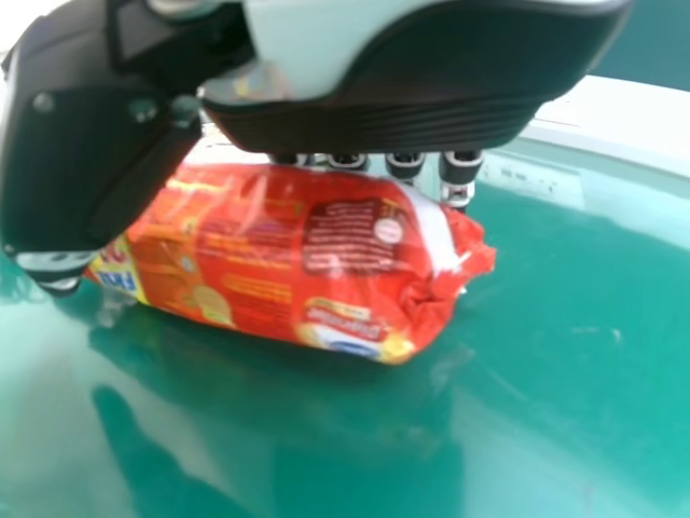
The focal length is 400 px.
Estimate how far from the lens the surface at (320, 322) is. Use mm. Looks like 114 mm.
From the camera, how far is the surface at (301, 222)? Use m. Approximately 0.116 m.
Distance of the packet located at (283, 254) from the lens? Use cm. Close to 11.4 cm.
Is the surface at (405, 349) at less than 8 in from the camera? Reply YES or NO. YES
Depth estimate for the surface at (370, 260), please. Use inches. That's 4.3 in.
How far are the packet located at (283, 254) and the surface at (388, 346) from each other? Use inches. roughly 1.6 in
